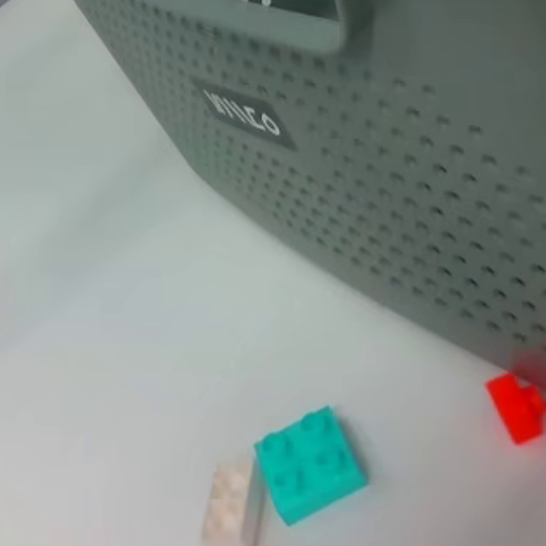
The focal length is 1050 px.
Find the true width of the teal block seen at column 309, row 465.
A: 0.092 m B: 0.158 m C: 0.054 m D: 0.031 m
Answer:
D: 0.031 m
